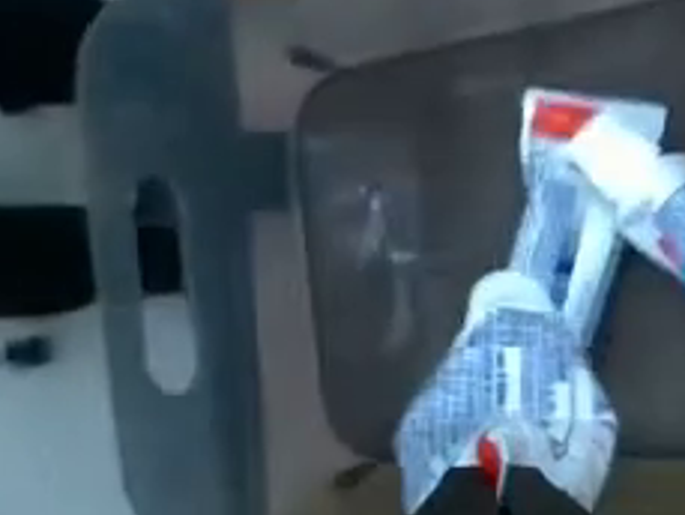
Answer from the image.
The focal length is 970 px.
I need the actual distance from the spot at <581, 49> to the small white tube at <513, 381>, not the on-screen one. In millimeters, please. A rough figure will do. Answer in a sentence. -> The distance of the spot at <581, 49> from the small white tube at <513, 381> is about 151 mm.
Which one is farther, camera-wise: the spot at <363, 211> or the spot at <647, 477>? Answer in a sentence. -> Measured from the camera, the farther of the spot at <363, 211> and the spot at <647, 477> is the spot at <363, 211>.
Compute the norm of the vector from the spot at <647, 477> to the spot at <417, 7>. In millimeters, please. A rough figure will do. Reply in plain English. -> Straight-line distance, the spot at <647, 477> to the spot at <417, 7>: 141 mm.
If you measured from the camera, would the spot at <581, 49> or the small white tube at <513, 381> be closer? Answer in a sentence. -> Comparing the spot at <581, 49> and the small white tube at <513, 381>, the smaller distance from the camera belongs to the small white tube at <513, 381>.
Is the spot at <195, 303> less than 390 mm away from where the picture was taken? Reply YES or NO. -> YES.
